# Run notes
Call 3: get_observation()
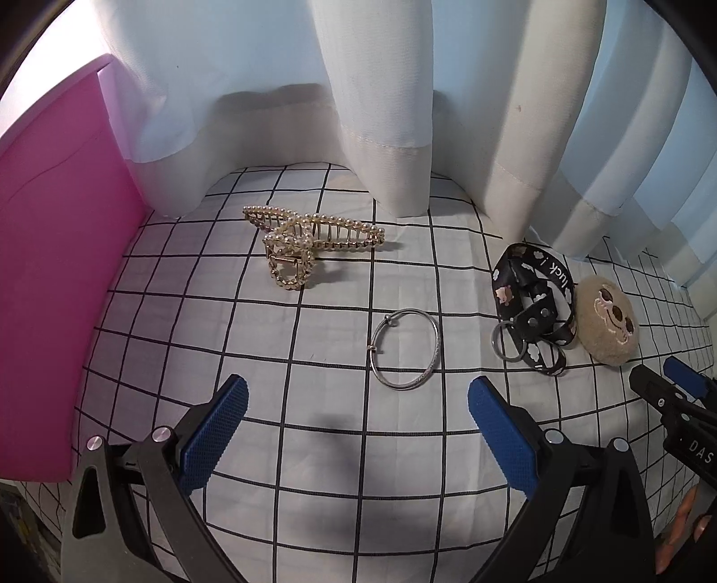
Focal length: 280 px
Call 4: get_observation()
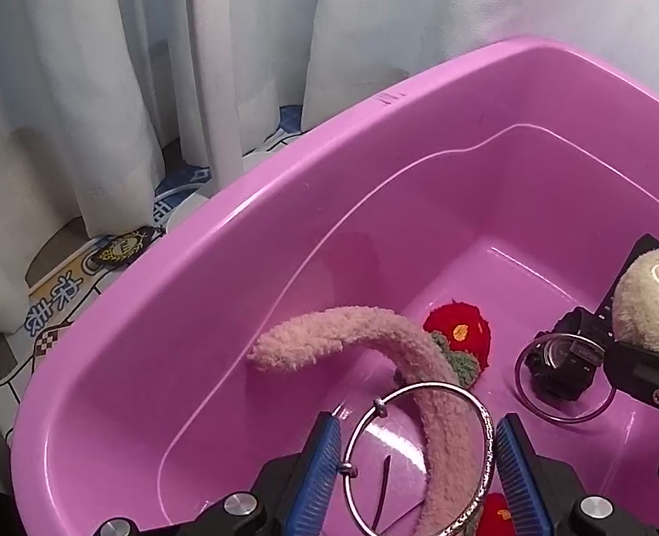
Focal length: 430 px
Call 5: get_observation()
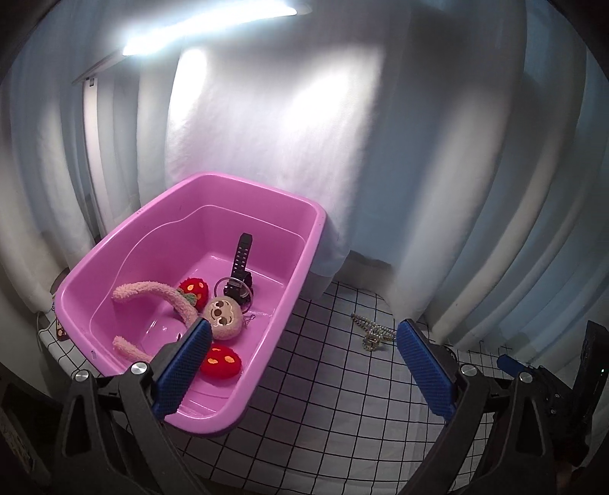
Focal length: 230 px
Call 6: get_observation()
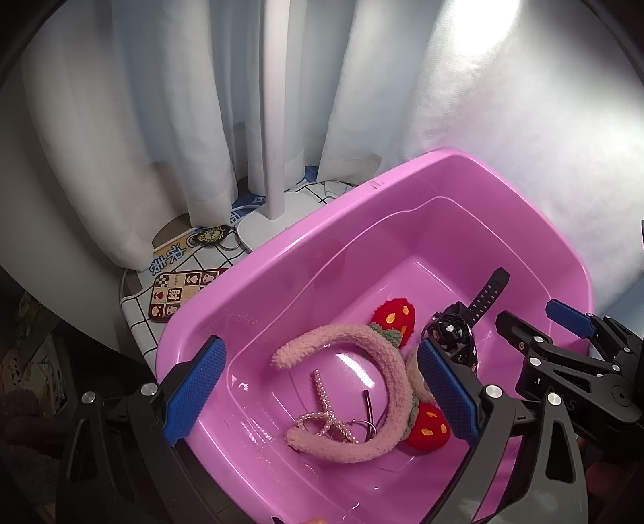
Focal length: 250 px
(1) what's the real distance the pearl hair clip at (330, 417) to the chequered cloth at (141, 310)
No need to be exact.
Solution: Roughly 294 mm
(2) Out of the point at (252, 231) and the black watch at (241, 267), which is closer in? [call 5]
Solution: The black watch at (241, 267)
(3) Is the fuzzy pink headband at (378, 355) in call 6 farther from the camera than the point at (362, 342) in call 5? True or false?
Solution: False
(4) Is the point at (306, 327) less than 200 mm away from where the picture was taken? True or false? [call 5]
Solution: False
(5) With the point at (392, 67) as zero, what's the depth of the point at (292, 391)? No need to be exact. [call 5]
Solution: Roughly 125 mm
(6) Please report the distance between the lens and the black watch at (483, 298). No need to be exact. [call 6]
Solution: Roughly 233 mm
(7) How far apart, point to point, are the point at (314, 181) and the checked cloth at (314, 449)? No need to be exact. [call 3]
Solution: Roughly 224 mm
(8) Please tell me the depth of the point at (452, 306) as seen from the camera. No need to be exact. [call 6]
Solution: Roughly 297 mm
